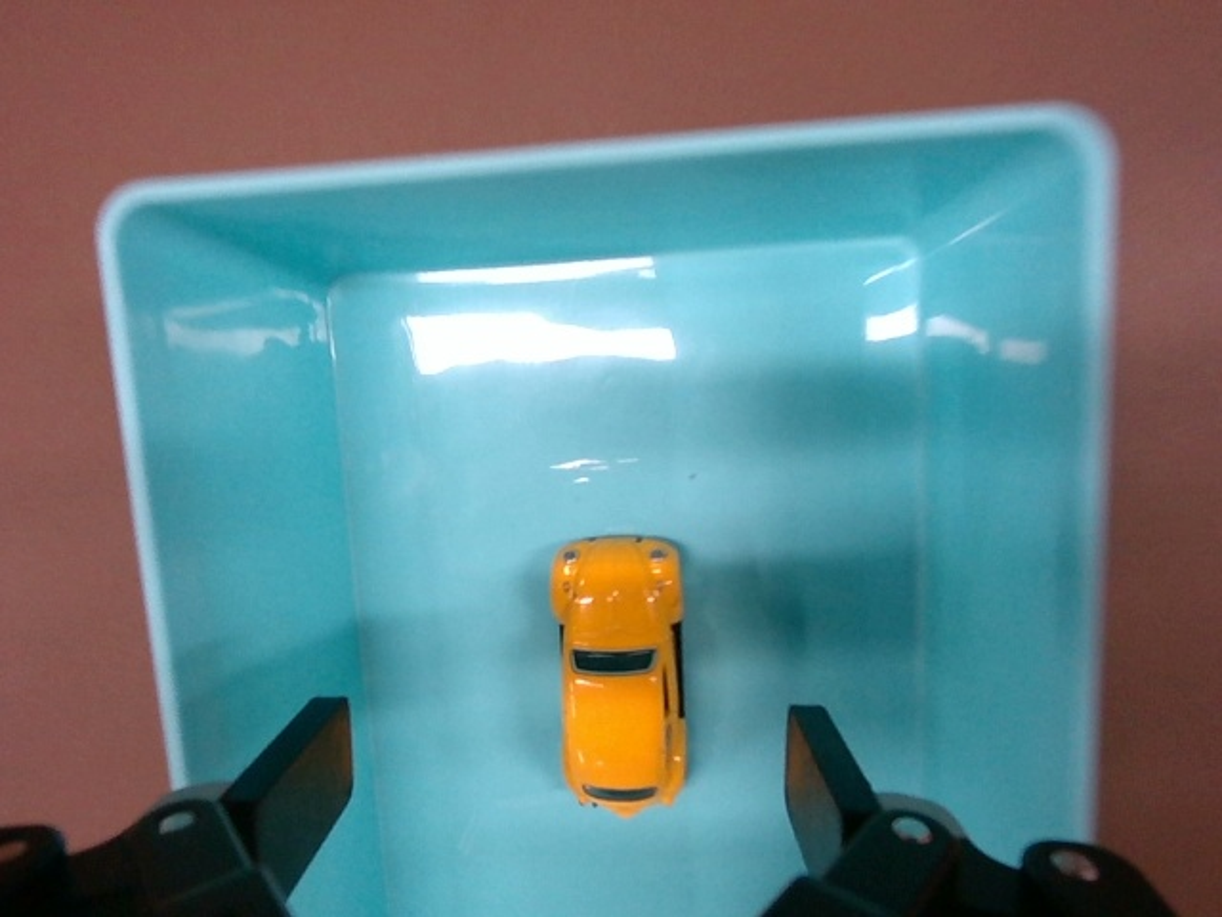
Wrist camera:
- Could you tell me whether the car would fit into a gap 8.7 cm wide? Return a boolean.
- True
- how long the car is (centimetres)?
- 9.9 cm.
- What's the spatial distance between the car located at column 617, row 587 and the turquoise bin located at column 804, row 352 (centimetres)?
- 10.8 cm.
